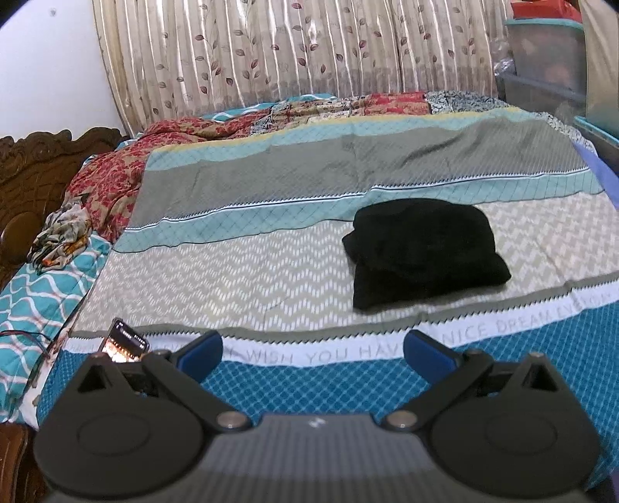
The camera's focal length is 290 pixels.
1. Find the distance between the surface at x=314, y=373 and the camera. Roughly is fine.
around 335 millimeters
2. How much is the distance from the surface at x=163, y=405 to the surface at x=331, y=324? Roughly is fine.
around 340 millimeters
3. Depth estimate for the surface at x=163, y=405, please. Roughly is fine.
around 59 millimeters
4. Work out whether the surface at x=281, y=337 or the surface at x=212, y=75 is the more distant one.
the surface at x=212, y=75
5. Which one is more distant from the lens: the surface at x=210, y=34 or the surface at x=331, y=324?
the surface at x=210, y=34
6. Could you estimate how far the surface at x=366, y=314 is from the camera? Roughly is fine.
around 392 millimeters
